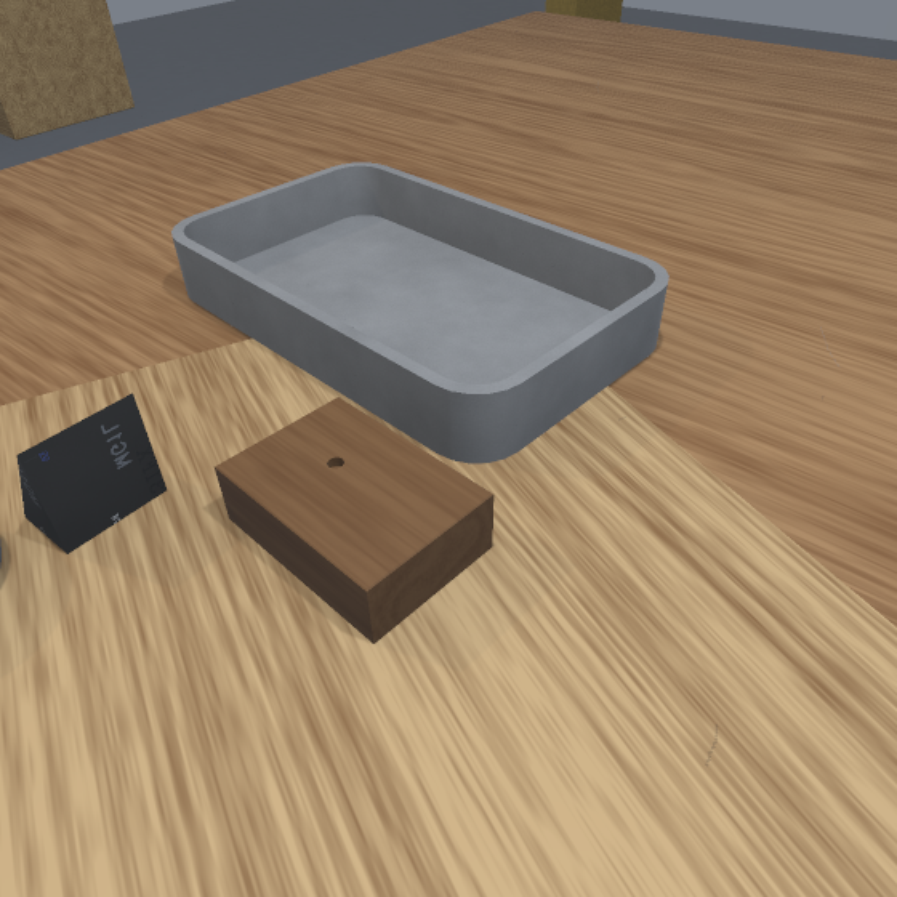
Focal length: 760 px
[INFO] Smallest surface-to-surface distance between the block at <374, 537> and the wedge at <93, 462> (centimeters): 3
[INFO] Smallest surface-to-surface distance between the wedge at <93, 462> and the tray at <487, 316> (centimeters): 9
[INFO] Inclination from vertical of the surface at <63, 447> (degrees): 0
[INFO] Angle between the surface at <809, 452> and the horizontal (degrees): 0
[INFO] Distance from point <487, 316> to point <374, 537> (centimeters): 18
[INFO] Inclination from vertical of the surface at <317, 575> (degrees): 0
